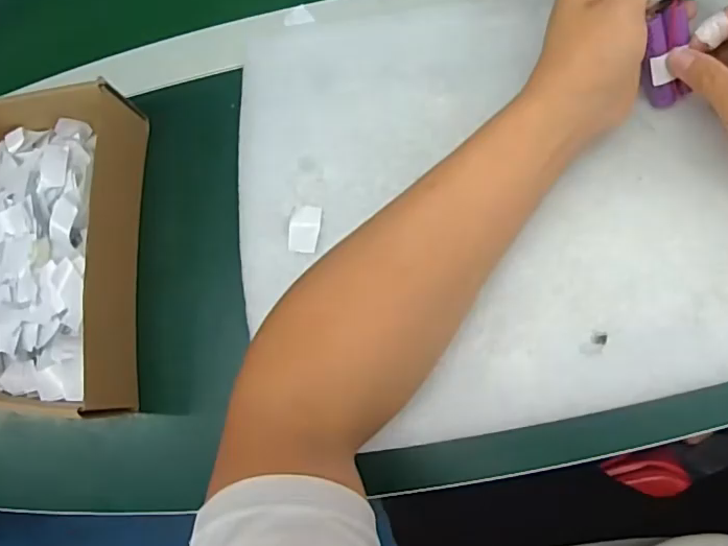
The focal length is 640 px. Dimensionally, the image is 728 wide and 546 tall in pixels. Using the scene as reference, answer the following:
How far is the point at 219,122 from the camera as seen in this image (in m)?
0.441

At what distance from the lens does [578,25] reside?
0.988 feet

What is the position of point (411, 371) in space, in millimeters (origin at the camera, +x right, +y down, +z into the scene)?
(24, 52, 339)

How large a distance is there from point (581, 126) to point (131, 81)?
0.348 metres

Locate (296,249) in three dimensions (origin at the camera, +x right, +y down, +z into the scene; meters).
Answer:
(-0.044, -0.014, 0.413)

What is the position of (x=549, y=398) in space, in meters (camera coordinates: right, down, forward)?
(0.105, 0.074, 0.361)

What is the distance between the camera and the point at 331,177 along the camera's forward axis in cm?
41.3

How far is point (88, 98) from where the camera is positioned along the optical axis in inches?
15.43

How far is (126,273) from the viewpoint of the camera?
428 millimetres

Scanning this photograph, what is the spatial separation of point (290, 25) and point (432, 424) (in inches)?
11.28

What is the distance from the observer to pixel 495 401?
1.215ft

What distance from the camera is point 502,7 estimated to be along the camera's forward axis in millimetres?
409

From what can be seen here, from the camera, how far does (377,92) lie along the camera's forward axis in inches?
16.30

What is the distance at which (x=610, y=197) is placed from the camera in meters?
0.370
